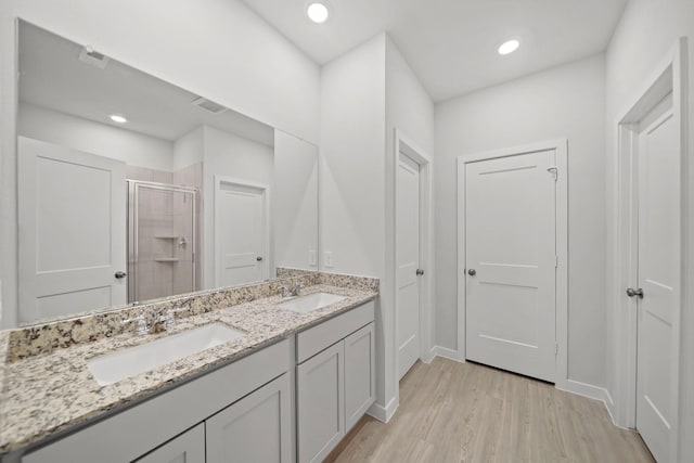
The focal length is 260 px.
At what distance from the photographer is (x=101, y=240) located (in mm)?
1146

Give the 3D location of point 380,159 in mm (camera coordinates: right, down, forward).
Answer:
(240, -520, 1921)

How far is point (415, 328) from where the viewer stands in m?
2.65

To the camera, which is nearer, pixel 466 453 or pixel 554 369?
pixel 466 453

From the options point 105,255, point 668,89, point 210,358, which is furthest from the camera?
point 668,89

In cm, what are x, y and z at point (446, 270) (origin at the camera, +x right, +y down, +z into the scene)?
(105, 41, 280)

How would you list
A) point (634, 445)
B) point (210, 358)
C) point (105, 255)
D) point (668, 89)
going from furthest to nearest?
point (634, 445)
point (668, 89)
point (105, 255)
point (210, 358)

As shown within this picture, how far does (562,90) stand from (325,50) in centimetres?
201

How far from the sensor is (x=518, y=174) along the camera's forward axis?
2420 millimetres

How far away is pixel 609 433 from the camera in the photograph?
5.71 ft

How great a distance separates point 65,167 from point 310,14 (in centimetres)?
165

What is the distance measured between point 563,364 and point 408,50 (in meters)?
2.90

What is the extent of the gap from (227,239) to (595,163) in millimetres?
2835

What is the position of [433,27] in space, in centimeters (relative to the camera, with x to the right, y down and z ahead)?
(62, -146, 189)

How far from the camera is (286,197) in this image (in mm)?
2045

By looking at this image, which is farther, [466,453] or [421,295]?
[421,295]

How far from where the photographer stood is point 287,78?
1996 millimetres

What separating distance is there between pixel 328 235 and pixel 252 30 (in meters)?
1.50

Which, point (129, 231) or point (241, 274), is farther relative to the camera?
point (241, 274)

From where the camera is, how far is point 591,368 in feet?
6.97

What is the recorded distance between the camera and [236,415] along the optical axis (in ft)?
3.25

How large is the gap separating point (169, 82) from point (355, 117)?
1.21m

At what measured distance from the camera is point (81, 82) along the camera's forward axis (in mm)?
1110
